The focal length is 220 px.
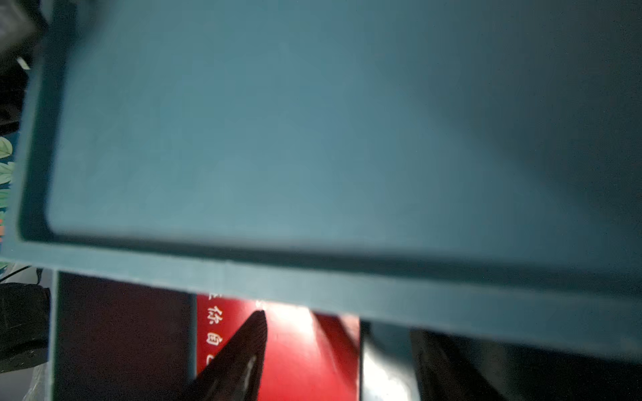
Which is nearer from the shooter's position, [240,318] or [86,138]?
[86,138]

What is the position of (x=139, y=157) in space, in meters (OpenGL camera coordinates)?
(-0.051, 0.010, -0.061)

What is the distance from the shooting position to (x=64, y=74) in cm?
7.2

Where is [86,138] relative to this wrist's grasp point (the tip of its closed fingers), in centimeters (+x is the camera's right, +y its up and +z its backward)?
(-7.4, 6.7, 2.7)

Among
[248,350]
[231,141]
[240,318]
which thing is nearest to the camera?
[231,141]

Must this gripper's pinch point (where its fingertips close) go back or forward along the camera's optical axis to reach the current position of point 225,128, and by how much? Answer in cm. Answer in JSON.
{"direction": "back", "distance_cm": 4.1}

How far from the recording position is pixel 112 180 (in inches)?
2.49

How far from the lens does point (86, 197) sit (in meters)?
0.064

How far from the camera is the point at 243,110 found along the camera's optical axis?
0.174 ft

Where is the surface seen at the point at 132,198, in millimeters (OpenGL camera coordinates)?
(-53, 0, -61)

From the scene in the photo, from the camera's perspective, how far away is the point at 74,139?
0.228ft

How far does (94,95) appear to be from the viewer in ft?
0.225

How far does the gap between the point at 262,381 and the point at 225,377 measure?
0.075m

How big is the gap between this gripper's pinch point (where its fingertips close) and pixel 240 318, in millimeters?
60

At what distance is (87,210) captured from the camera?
64mm

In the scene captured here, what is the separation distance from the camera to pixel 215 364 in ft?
0.216

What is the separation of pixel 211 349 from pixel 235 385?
8.5 cm

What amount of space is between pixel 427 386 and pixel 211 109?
0.350 ft

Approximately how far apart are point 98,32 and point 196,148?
56 mm

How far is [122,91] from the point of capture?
0.066 meters

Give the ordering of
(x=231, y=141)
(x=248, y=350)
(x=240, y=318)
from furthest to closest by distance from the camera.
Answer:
(x=240, y=318)
(x=248, y=350)
(x=231, y=141)

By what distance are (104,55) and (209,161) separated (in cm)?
5.4

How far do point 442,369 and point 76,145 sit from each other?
129mm

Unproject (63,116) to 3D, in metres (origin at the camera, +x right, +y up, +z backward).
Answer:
(-0.084, 0.024, -0.071)

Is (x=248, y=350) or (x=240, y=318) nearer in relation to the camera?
(x=248, y=350)
